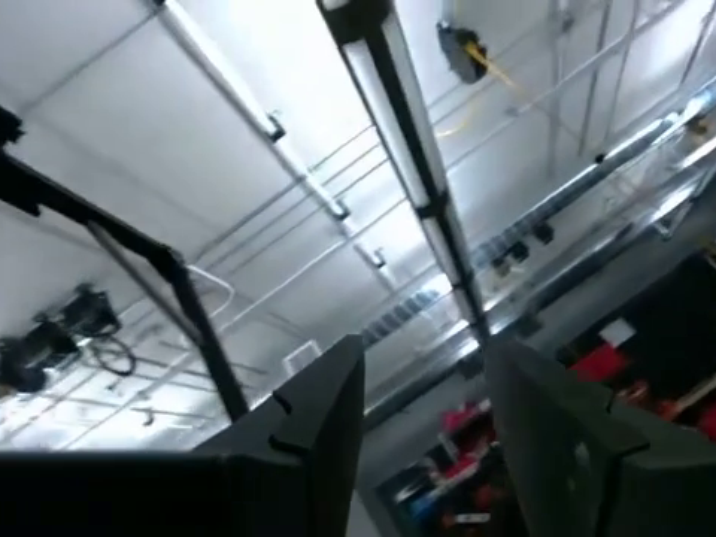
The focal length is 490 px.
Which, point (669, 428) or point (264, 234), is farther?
point (264, 234)

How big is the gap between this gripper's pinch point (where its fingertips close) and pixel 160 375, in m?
3.748

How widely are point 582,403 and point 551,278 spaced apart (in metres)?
5.436

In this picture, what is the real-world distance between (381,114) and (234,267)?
1.655 m

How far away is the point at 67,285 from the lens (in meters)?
2.683

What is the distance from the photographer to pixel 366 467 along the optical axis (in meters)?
5.388

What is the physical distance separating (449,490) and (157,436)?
2.552m

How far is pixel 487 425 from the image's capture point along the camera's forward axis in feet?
14.185

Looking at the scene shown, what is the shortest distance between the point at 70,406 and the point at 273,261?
1674 millimetres

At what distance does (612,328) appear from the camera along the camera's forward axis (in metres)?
4.717

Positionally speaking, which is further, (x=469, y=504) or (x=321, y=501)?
(x=469, y=504)

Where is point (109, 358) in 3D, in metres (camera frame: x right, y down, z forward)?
(-1.595, 0.581, 3.130)

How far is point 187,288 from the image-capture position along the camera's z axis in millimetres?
969

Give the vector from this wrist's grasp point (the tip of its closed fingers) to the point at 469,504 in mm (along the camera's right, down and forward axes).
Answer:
(584, 1252, 2433)

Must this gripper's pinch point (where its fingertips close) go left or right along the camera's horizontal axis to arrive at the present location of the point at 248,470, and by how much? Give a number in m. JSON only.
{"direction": "left", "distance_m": 0.024}

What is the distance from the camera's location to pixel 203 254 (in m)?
2.836

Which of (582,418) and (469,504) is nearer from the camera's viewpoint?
(582,418)

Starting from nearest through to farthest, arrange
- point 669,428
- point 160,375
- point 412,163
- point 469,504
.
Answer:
point 669,428, point 412,163, point 469,504, point 160,375

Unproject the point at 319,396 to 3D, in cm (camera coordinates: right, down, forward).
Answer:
(-0.6, 2.0, 7.4)

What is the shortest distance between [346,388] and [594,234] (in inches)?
222.13

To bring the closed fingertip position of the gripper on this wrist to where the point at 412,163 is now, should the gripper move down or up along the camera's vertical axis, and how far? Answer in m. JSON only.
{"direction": "up", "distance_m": 0.459}

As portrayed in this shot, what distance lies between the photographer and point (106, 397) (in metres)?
3.381

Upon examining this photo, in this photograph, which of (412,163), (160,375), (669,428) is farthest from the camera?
(160,375)

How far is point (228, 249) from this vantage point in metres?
2.901

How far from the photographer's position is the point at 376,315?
13.985ft

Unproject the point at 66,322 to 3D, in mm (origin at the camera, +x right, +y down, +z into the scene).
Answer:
(-1684, 315, 2819)

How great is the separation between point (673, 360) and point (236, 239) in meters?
4.000
